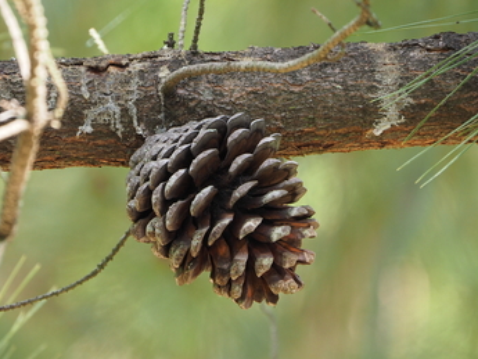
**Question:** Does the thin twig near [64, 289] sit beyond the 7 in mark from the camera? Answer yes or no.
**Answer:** Yes.

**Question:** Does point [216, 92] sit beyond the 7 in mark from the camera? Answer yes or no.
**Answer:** Yes.

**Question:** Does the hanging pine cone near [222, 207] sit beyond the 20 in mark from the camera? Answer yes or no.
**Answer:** No.

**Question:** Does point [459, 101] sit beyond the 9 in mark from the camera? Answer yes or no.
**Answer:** Yes.

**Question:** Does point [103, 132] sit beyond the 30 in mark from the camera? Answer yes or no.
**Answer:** No.

